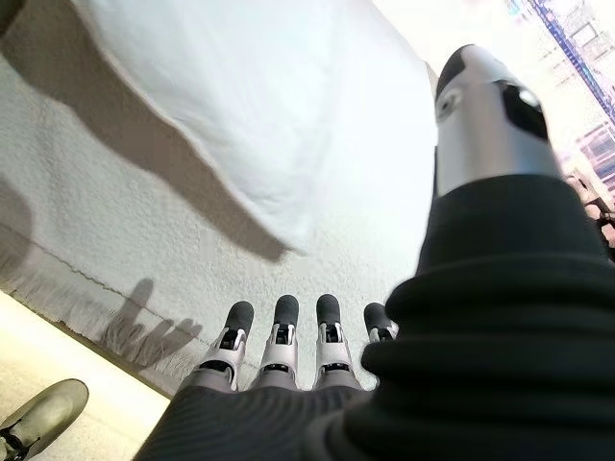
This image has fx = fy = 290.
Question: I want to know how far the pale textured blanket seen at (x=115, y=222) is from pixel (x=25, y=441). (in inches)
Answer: roughly 13.6 in

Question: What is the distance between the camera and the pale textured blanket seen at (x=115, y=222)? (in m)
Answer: roughly 0.307 m

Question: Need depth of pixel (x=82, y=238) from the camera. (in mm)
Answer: roughly 299 mm

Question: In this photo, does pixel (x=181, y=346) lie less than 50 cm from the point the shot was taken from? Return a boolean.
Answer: true

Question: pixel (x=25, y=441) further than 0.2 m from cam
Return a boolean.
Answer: true

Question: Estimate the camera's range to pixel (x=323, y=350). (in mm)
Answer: roughly 131 mm

